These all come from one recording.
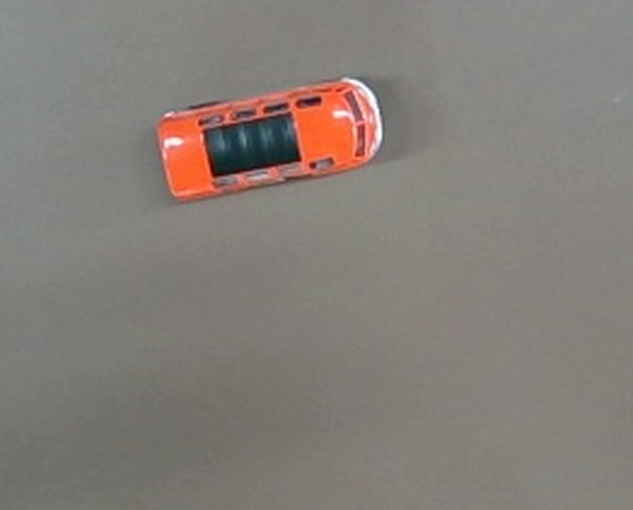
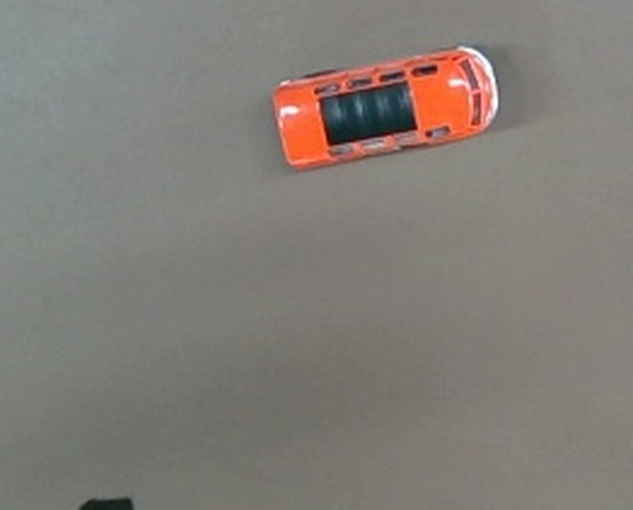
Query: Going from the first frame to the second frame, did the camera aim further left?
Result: Yes.
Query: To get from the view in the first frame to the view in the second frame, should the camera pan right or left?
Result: Left.
